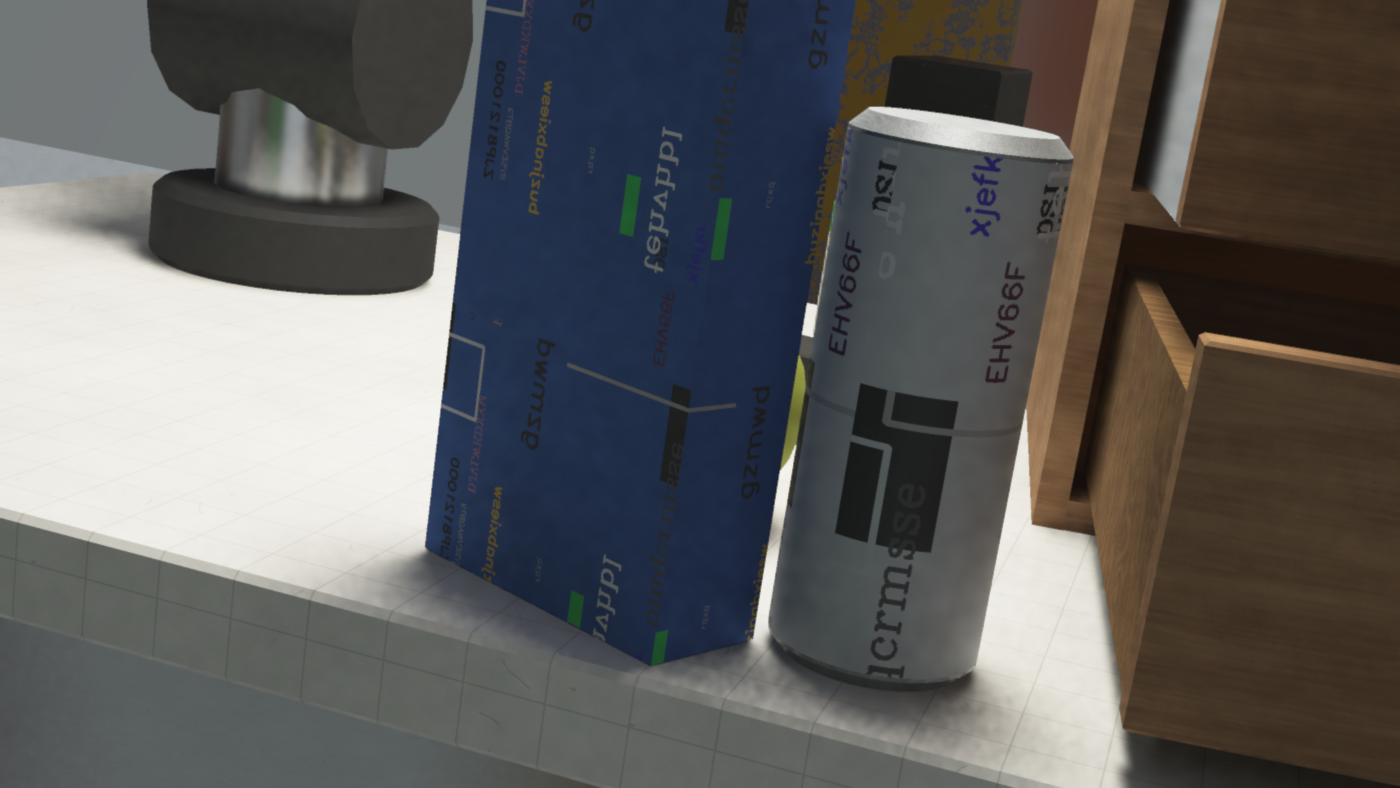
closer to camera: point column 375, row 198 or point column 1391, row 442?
The nearer one is point column 1391, row 442.

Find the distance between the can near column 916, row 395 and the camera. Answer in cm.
Around 40.2 cm.

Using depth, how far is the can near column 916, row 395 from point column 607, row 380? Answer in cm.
My estimate is 7.3 cm.

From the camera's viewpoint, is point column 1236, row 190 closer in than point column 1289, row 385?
No

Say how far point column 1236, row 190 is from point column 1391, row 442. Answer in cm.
Straight line: 10.2 cm.

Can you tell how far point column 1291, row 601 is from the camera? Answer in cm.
Close to 37.7 cm.

